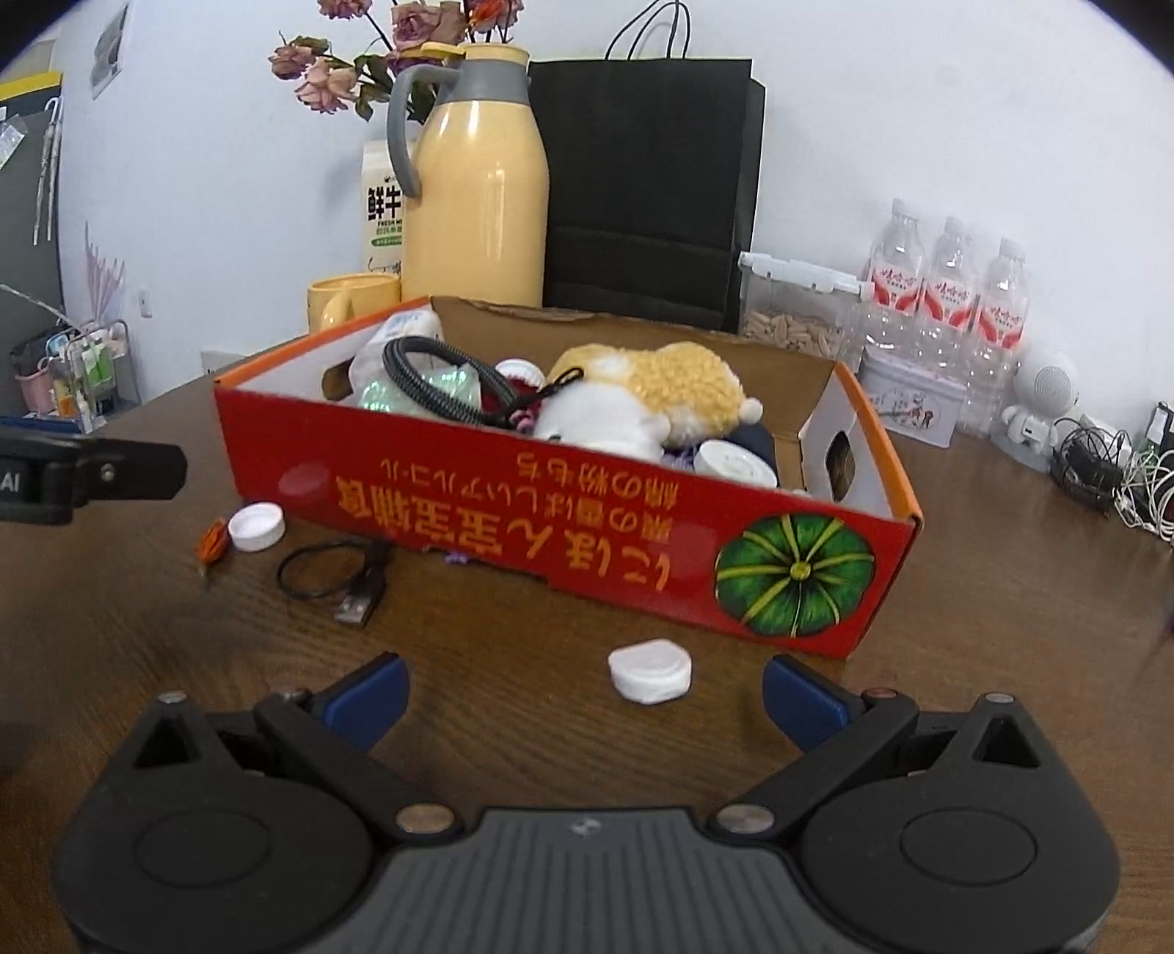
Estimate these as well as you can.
width across the white cap at <650, 674>: 1 inch
the red cardboard box at <784, 564> ↔ the yellow-and-white plush toy at <682, 382> distance: 4 inches
more distant: the red cardboard box at <784, 564> or the yellow-and-white plush toy at <682, 382>: the yellow-and-white plush toy
